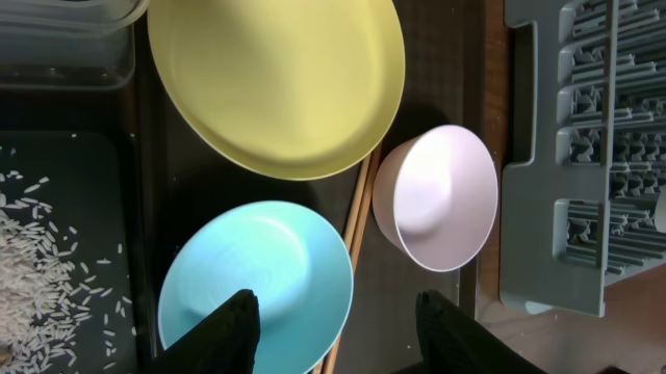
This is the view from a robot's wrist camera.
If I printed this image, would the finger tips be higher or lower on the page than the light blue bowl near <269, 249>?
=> Lower
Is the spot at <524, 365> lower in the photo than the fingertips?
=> Yes
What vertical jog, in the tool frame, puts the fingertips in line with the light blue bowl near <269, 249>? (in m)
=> Down 0.078 m
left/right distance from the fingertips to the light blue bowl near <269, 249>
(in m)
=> Left 0.048 m
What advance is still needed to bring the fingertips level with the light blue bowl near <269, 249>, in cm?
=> 13.2 cm
